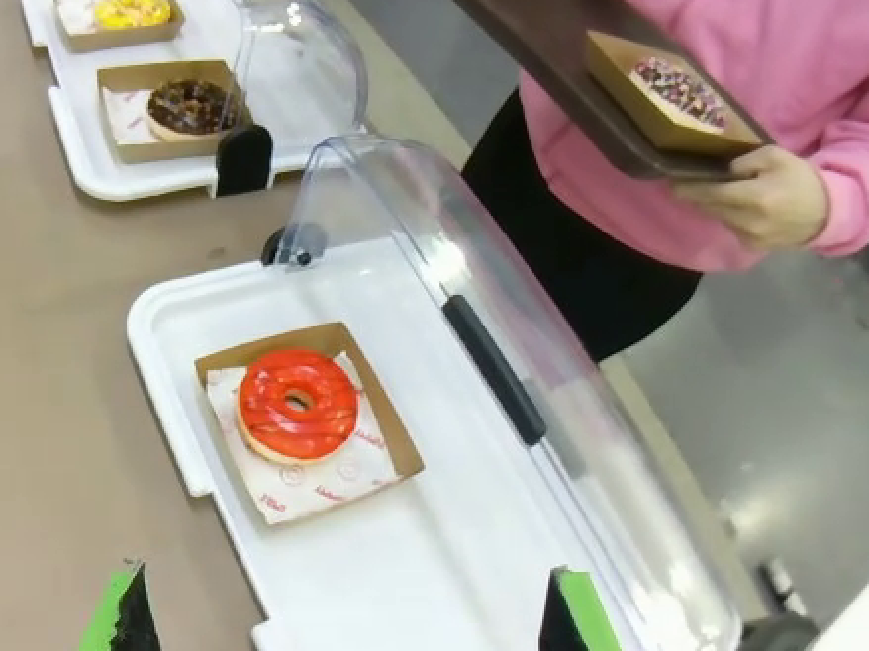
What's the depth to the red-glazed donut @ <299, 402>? It's about 53.0 centimetres away.
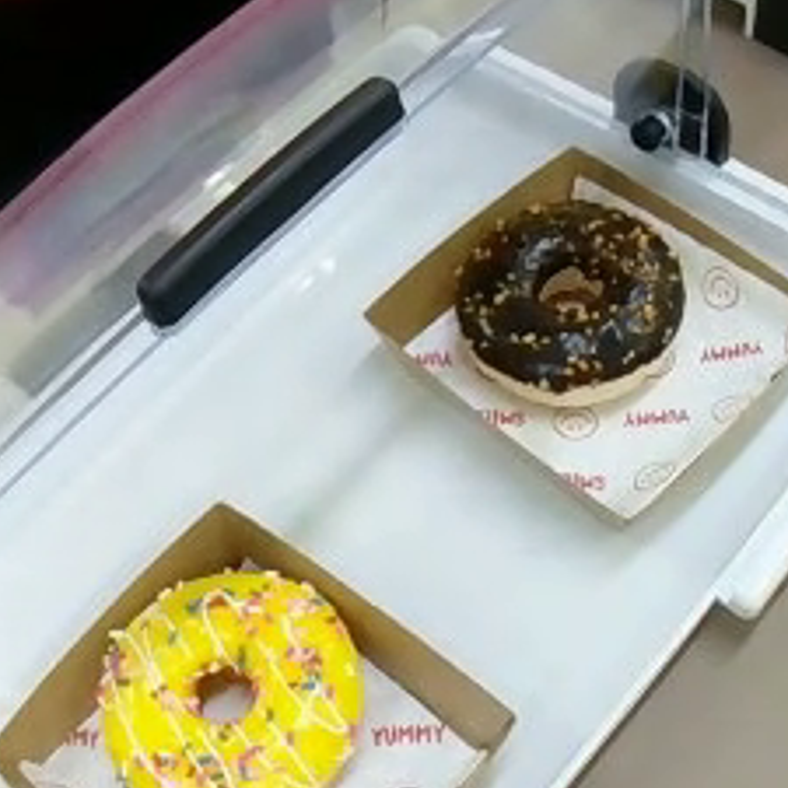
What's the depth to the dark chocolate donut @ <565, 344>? It's about 48.9 centimetres away.
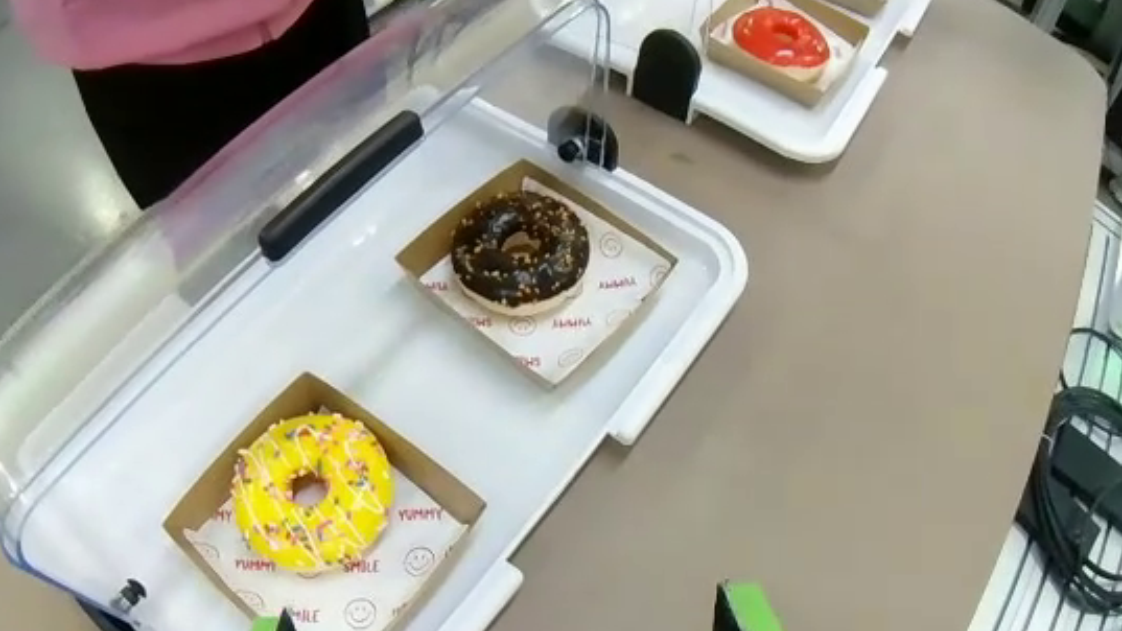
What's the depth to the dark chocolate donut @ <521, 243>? It's about 50.1 centimetres away.
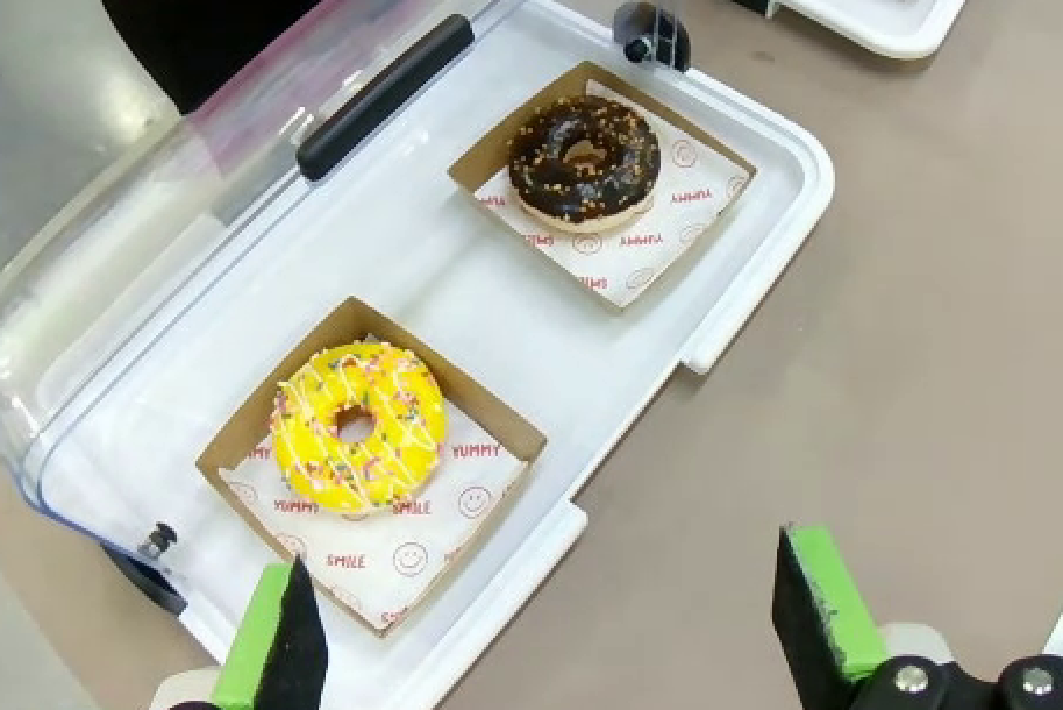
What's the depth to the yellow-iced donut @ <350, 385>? It's about 43.6 centimetres away.
